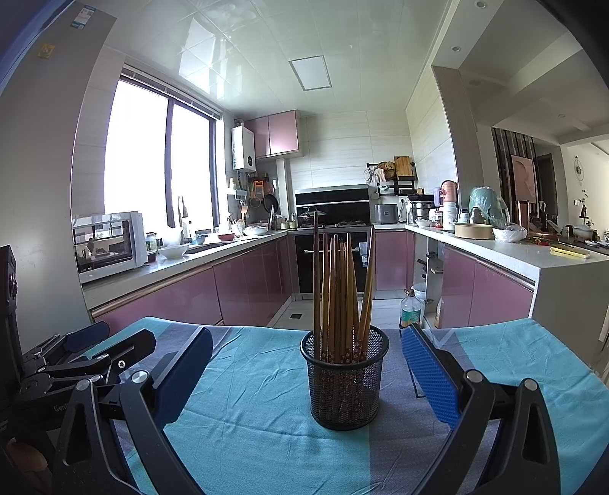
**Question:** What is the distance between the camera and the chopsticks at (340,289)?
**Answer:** 0.27 m

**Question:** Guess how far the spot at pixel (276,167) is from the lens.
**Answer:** 2.82 m

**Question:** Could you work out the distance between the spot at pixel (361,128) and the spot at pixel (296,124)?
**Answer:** 0.81 m

